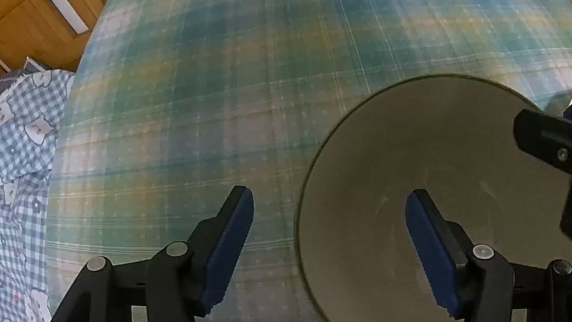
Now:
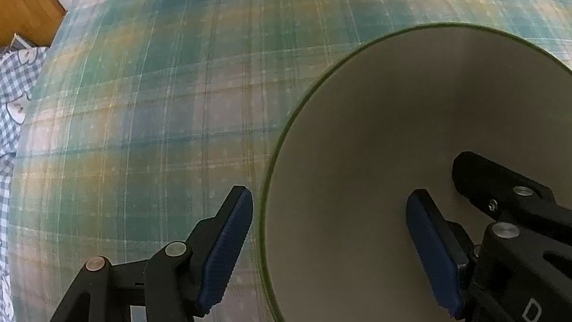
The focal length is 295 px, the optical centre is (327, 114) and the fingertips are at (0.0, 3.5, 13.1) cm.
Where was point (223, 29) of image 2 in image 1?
[243, 60]
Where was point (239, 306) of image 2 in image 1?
[271, 296]
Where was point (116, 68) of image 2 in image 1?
[147, 97]
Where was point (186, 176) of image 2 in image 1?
[221, 190]
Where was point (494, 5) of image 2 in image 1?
[482, 22]
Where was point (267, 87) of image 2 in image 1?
[286, 111]
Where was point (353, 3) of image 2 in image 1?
[355, 31]
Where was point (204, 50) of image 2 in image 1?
[227, 80]
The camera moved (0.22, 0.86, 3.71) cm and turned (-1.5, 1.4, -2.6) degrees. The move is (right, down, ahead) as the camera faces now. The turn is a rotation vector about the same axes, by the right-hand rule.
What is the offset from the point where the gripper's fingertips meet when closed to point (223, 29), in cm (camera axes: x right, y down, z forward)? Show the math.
Match in image 1: (243, 60)
Lens distortion: too large to triangulate
Estimated depth ≈ 22.1 cm
Right of the camera ≈ -8.4 cm
Down from the camera ≈ -6.9 cm
From the fingertips = (right, down, depth) - fingertips = (-8.4, -6.9, 22.1) - (0.0, 3.5, 13.1) = (-8.4, -10.4, 9.0) cm
Between the fingers? no
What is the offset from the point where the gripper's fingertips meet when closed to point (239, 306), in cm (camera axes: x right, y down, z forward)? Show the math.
Match in image 1: (271, 296)
Lens distortion: too large to triangulate
Estimated depth ≈ 13.4 cm
Right of the camera ≈ -4.9 cm
Down from the camera ≈ 10.8 cm
From the fingertips = (right, down, depth) - fingertips = (-4.9, 10.8, 13.4) - (0.0, 3.5, 13.1) = (-4.9, 7.3, 0.3) cm
Between the fingers? no
